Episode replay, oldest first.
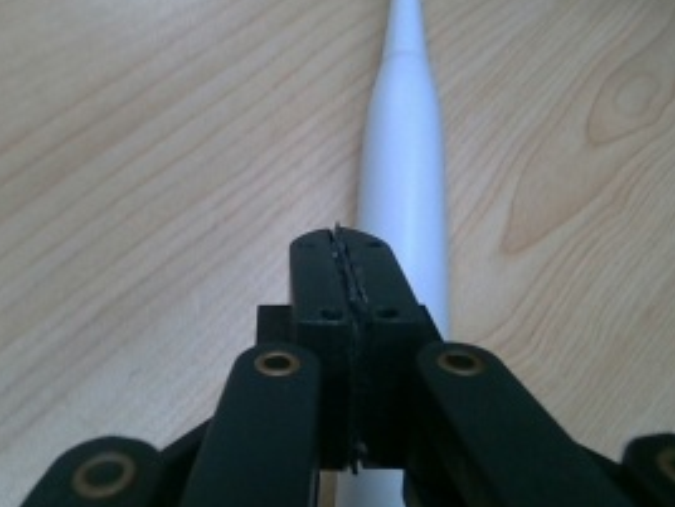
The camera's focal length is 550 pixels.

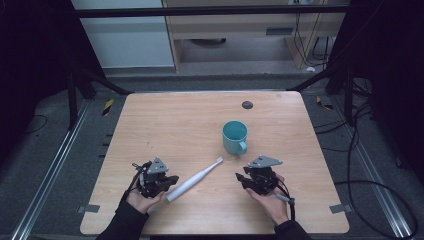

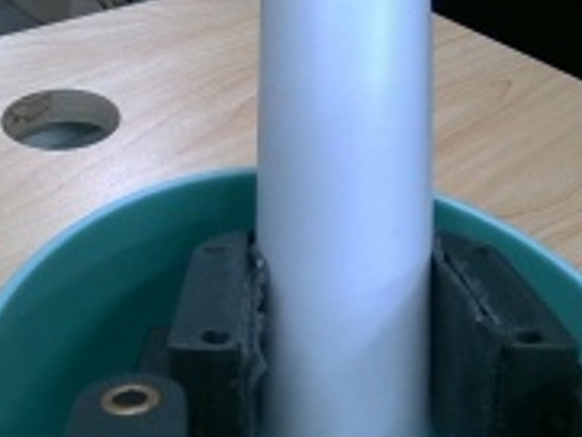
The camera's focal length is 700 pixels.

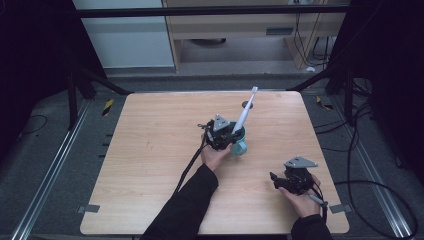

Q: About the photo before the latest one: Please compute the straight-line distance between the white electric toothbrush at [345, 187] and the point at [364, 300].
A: 0.5 inches
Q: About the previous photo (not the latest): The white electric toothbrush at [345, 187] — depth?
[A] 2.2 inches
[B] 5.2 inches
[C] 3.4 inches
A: C
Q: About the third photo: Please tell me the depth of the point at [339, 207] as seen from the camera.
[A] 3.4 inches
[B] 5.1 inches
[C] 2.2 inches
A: A
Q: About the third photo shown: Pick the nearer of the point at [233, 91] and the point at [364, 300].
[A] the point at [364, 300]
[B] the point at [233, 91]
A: A
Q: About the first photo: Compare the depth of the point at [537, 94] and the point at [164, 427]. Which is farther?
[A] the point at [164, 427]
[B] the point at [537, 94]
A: B
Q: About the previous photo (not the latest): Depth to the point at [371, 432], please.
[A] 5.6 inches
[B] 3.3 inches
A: B
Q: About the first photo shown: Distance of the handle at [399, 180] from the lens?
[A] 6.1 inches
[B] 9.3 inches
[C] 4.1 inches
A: A
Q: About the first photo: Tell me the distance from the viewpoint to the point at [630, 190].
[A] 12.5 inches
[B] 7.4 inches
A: B
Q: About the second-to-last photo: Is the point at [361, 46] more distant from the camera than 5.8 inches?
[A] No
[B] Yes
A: A
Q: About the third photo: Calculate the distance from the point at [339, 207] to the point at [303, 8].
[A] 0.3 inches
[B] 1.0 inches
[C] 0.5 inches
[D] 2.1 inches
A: B
